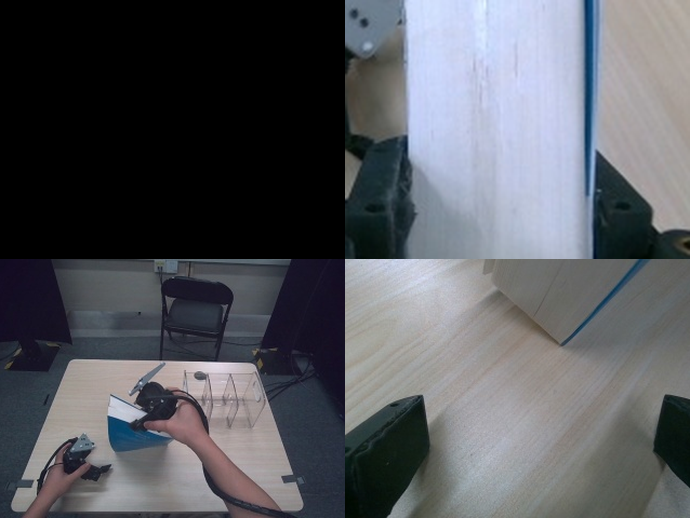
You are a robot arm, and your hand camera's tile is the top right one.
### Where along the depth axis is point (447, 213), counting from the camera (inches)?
Roughly 3.3 inches.

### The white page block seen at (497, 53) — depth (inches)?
That's 3.3 inches.

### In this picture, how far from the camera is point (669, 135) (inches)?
Close to 14.0 inches.

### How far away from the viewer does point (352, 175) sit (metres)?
0.324 metres.

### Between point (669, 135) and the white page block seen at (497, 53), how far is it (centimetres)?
I'd say 29.5 centimetres.

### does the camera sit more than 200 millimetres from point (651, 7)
Yep.

